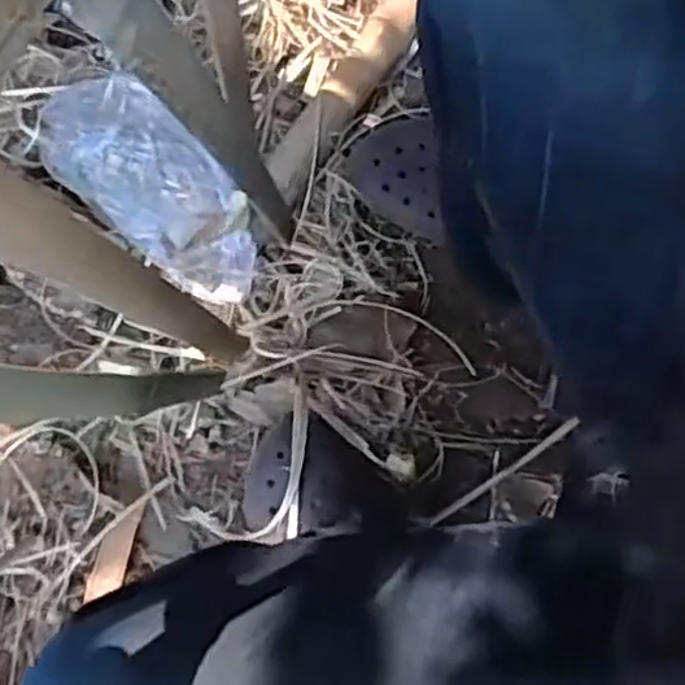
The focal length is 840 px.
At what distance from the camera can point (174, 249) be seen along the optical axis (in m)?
0.795

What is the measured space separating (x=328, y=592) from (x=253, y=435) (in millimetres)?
429

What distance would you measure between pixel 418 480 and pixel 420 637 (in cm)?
41.1

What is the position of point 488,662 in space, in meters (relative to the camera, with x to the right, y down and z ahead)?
(0.067, 0.142, 0.415)

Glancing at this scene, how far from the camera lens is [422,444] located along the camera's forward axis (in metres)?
0.829

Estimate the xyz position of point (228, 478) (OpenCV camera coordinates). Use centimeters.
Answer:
(-10.7, 12.2, 83.2)

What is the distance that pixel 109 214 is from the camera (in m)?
0.789

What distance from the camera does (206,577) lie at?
0.416 m

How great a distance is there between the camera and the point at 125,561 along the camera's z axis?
0.813 meters

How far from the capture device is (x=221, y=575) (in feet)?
1.384

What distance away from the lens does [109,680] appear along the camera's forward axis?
0.357 metres

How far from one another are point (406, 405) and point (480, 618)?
399mm

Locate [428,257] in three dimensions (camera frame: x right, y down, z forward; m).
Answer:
(0.087, -0.089, 0.847)

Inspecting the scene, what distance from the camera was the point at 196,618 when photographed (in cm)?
38.2

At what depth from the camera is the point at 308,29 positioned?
2.699 feet

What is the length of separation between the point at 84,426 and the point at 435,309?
0.353m

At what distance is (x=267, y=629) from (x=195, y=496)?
449 mm

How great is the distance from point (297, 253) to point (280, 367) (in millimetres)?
112
